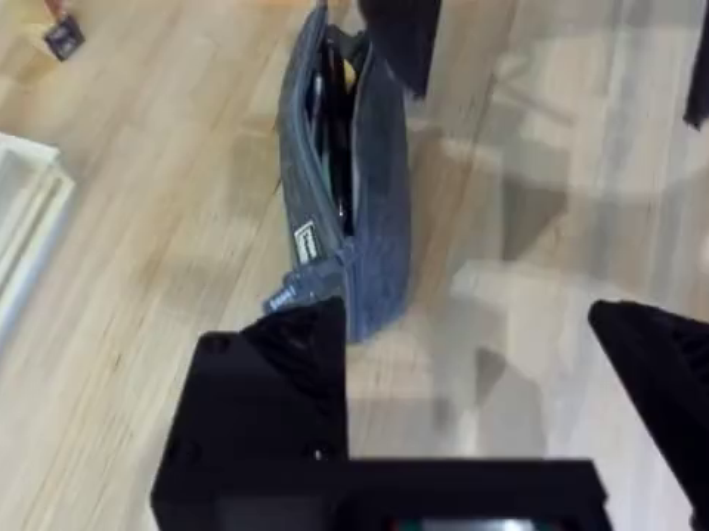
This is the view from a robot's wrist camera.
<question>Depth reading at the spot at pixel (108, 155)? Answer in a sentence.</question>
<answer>The camera depth at the spot at pixel (108, 155) is 40.6 cm.</answer>
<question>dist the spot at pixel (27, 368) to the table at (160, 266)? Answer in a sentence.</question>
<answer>As the crow flies, the spot at pixel (27, 368) to the table at (160, 266) is 10.7 cm.</answer>
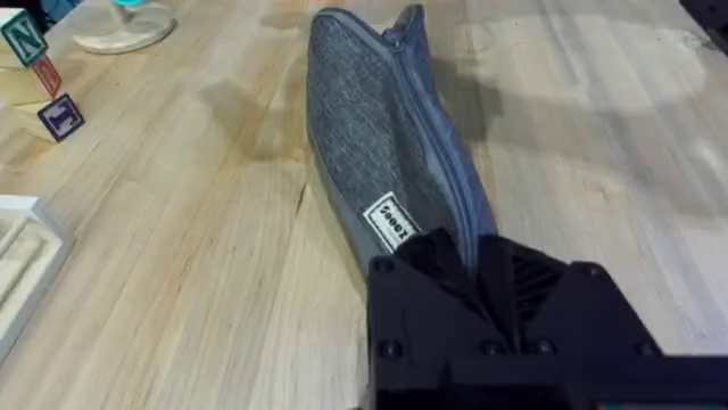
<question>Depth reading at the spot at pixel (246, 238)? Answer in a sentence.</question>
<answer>The camera depth at the spot at pixel (246, 238) is 26.6 cm.</answer>
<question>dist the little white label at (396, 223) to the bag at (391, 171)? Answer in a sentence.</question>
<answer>As the crow flies, the little white label at (396, 223) to the bag at (391, 171) is 3.0 cm.</answer>
